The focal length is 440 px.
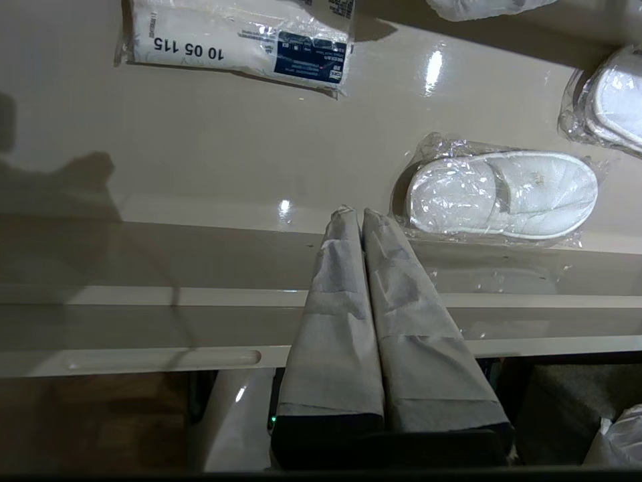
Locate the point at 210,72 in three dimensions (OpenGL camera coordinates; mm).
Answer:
(-106, 162, -417)

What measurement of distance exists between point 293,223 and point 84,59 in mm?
254

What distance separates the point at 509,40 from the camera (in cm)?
49.4

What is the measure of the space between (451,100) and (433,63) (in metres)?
0.049

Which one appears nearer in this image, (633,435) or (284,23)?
(284,23)

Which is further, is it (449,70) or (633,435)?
(633,435)

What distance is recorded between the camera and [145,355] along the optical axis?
27.7cm

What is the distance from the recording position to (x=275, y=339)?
0.999 feet

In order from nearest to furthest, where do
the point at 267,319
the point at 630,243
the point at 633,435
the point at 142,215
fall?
1. the point at 267,319
2. the point at 142,215
3. the point at 630,243
4. the point at 633,435

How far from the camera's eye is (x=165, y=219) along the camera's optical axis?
1.490 ft

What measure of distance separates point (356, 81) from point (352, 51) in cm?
2.9

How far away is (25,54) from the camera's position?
0.370 meters

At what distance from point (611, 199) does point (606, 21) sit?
0.321 metres

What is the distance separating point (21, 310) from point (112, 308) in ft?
0.182

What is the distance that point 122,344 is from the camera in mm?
274

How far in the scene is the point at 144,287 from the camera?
1.045 ft

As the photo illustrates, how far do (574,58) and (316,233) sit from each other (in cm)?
38.0

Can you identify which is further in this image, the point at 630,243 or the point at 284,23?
the point at 630,243

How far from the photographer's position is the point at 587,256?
61.8 cm

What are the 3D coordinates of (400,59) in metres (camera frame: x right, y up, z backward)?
(0.085, 0.195, -0.468)

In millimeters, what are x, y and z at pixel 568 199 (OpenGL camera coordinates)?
(326, 54, -568)

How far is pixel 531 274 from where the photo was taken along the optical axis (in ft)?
1.630

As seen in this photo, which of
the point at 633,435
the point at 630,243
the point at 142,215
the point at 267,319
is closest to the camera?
the point at 267,319
